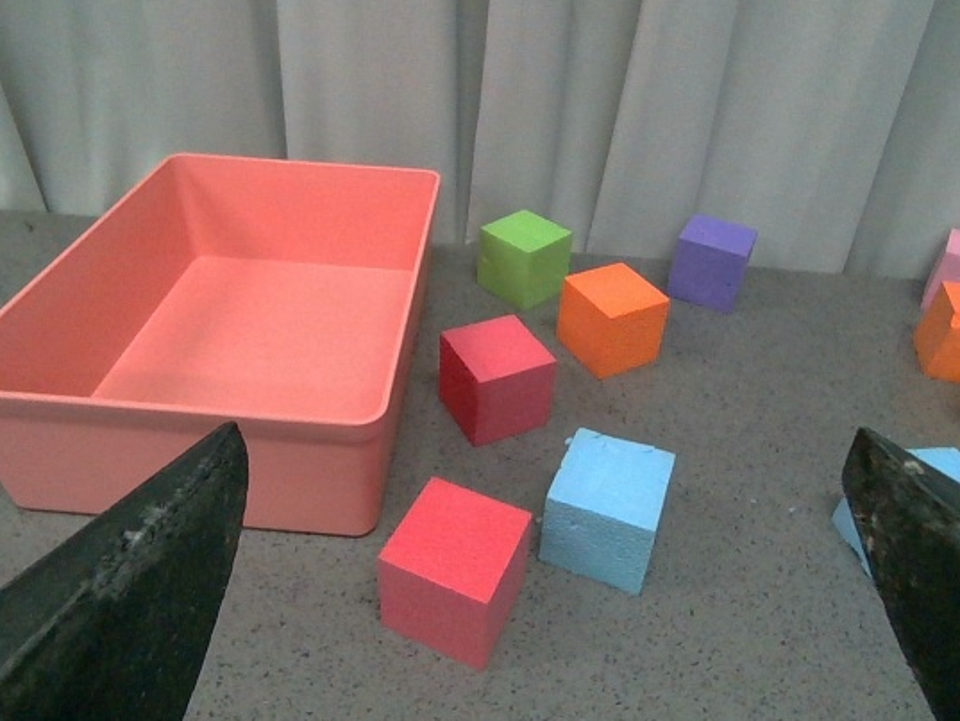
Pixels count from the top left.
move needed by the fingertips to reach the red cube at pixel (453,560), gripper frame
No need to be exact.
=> left 2 cm; down 21 cm; forward 16 cm
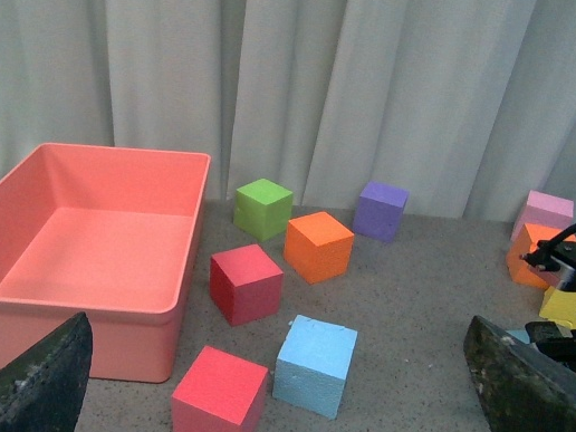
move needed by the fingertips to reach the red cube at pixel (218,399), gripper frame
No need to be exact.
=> left 2 cm; down 20 cm; forward 16 cm
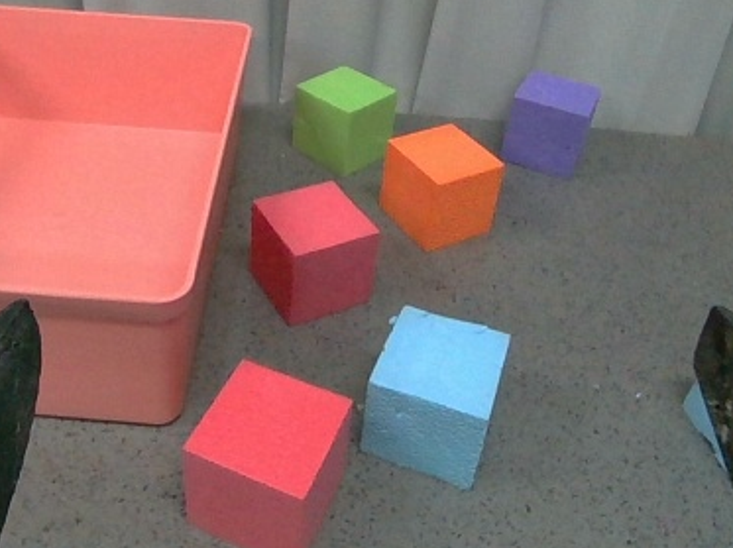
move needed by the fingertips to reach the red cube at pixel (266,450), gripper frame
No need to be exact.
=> left 2 cm; down 21 cm; forward 16 cm
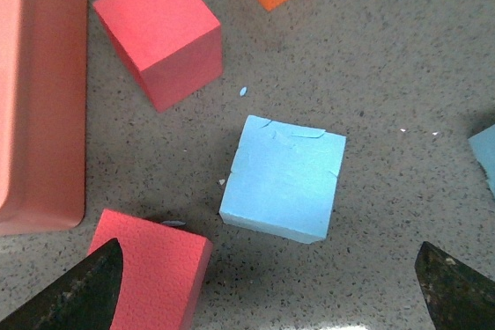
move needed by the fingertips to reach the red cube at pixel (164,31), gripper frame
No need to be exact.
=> left 5 cm; up 4 cm; forward 16 cm
